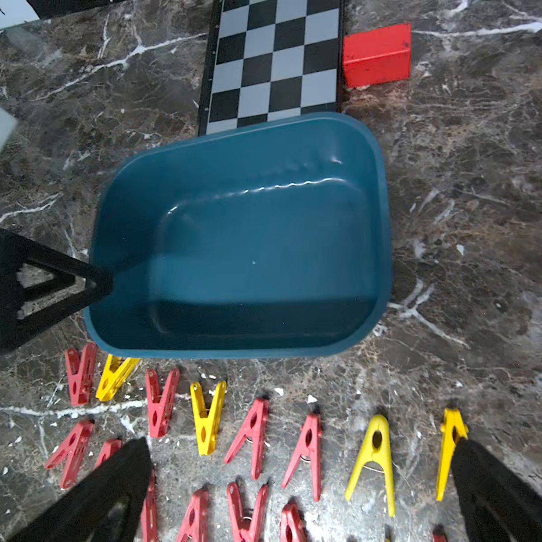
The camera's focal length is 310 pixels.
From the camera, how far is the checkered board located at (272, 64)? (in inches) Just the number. 11.7
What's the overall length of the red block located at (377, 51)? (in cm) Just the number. 5.7
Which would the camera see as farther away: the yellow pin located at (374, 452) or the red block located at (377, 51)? red block
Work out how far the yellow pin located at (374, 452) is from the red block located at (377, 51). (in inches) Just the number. 12.1
